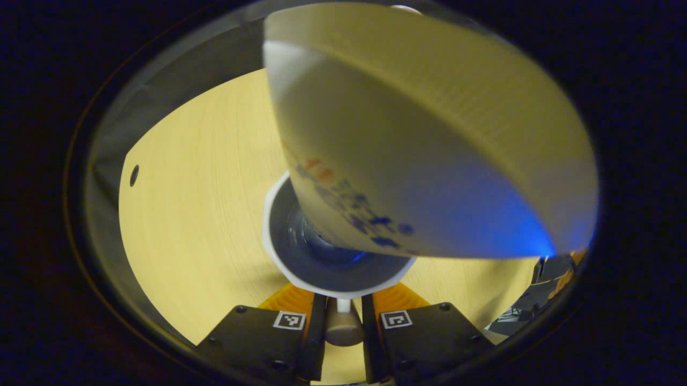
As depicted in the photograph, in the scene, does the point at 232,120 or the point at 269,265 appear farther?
the point at 232,120

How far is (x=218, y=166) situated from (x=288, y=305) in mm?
231

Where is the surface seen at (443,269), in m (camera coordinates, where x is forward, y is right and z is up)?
(0.189, 0.141, -0.121)

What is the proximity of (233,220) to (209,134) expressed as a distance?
0.612 feet

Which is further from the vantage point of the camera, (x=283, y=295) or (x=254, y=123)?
(x=254, y=123)

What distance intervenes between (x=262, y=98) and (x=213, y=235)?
0.268 m

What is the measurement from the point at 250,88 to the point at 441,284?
1.694ft

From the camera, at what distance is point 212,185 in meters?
0.193

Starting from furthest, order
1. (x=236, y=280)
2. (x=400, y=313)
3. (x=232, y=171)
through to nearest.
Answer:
(x=232, y=171), (x=236, y=280), (x=400, y=313)

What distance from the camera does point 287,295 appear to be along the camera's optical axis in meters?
0.089

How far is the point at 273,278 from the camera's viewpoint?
0.562ft

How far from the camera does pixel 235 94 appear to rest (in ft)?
0.783

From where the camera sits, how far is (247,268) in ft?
0.559

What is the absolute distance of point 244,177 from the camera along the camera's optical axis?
19.9 centimetres

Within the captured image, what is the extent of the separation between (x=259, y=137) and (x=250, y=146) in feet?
0.066

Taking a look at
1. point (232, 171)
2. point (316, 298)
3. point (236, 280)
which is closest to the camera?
point (316, 298)

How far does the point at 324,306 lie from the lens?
0.267ft

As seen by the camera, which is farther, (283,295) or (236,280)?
(236,280)

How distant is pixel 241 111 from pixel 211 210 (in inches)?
7.82

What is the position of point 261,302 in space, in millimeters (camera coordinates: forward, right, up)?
(158, -106, -157)

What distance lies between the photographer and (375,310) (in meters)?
0.074

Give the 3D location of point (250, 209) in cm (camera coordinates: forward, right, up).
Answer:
(19.0, -11.7, -2.1)

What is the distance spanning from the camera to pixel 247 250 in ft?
0.580
